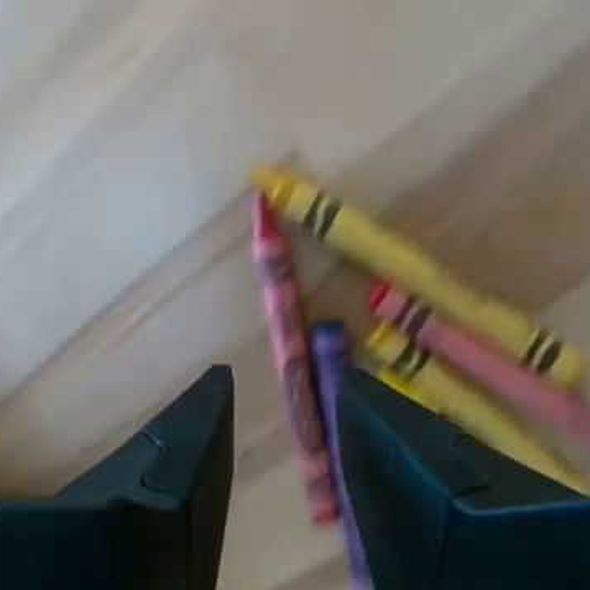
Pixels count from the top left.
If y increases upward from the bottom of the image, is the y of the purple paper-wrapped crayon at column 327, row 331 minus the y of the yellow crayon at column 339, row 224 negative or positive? negative
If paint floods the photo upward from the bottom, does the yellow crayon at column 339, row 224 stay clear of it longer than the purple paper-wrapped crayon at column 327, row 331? yes
